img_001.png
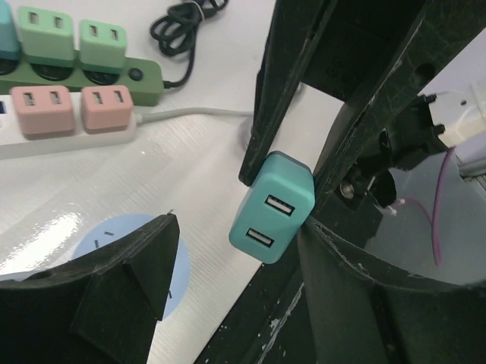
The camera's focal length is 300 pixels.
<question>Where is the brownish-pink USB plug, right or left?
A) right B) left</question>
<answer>B) left</answer>
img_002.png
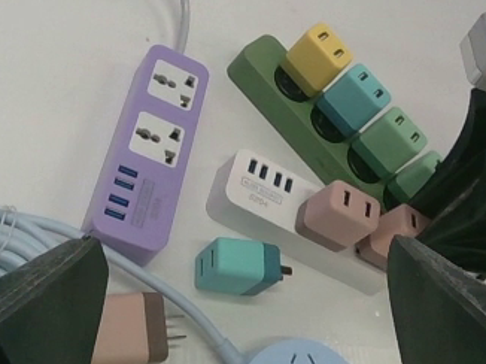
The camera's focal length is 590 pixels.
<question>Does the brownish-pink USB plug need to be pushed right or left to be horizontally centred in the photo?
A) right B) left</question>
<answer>B) left</answer>
